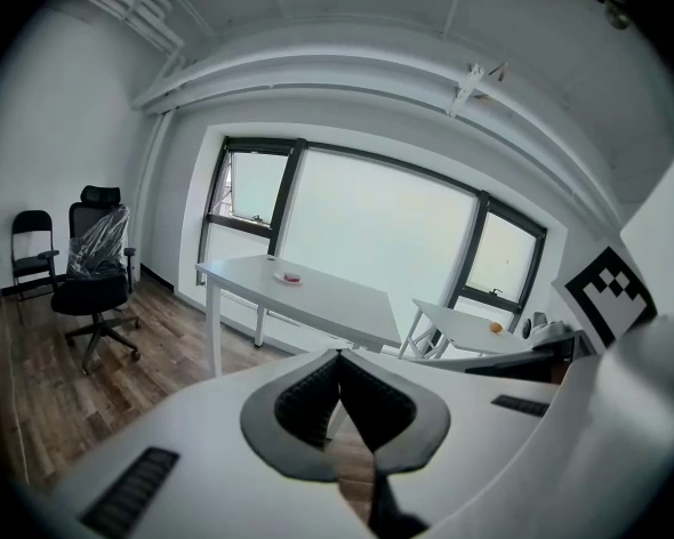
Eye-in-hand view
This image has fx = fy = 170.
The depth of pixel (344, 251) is 4.8 ft.
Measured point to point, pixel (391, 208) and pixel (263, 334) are 4.9 ft apart.
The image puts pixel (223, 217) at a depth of 5.1 ft.
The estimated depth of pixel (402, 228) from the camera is 4.5 ft.
